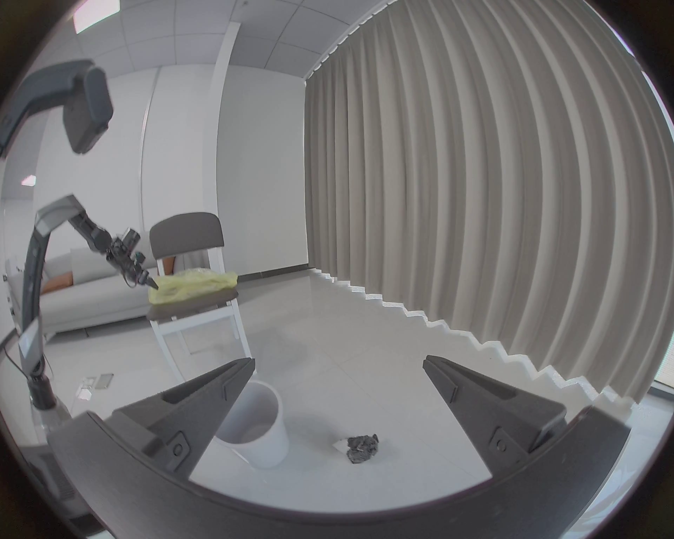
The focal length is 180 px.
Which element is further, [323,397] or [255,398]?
[323,397]

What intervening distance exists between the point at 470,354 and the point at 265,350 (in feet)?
3.83

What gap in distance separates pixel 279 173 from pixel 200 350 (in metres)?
2.13

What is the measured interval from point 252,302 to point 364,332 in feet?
3.54

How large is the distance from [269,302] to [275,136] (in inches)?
81.64

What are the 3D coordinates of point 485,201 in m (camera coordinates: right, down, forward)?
(0.773, -0.356, 0.749)

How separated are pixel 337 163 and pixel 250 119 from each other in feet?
4.43

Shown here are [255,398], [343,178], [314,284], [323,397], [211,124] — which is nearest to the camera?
[255,398]

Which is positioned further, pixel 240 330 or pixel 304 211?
pixel 304 211

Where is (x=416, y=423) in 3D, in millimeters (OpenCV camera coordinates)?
(296, 565, 513)

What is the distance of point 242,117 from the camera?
5.492ft

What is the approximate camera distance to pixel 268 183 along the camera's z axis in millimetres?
2084

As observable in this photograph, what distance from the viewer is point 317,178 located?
2.08 metres

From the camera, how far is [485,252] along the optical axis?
0.80 m

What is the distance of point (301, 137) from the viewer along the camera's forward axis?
85.55 inches

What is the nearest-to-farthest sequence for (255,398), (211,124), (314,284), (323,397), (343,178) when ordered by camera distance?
(255,398) → (323,397) → (211,124) → (343,178) → (314,284)

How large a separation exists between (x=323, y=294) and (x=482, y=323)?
4.370 ft

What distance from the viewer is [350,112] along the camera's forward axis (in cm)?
138.6

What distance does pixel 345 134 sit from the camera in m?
1.54

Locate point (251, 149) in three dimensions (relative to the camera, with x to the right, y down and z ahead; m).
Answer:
(-1.051, -1.476, 1.861)

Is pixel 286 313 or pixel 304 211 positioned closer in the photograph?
pixel 286 313

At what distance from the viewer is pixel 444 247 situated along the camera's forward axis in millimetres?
1001

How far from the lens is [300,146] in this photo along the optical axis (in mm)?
2198
